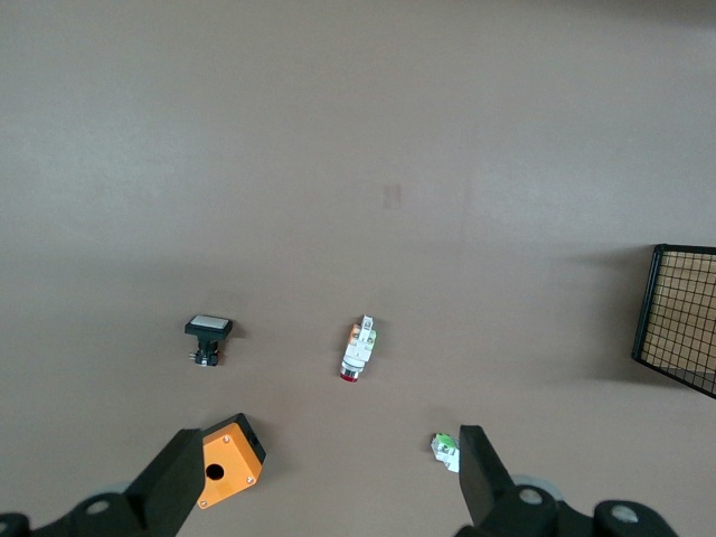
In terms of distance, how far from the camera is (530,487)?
109 mm

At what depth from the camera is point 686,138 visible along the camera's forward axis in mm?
542

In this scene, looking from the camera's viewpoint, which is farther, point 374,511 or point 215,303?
point 374,511

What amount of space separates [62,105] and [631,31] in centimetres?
70.1

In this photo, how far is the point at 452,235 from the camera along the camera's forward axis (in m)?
0.55

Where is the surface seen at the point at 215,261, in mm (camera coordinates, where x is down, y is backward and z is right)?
(-15, -550, -186)

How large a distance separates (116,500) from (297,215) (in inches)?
18.03

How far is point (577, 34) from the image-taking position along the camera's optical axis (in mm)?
525

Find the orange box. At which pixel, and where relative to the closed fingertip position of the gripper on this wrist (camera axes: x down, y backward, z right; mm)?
[233,460], offset (160, -347, -142)

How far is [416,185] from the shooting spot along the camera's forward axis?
0.54 m

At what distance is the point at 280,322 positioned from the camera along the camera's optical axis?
56.1cm

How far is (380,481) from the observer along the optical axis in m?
0.59

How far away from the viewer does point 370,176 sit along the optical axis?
541 millimetres

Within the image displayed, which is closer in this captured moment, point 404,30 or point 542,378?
point 404,30

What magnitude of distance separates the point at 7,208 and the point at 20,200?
0.02m

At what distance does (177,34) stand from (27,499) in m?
0.64

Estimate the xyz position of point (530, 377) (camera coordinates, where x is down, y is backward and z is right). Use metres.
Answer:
(0.139, -0.576, 0.226)

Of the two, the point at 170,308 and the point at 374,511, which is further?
the point at 374,511
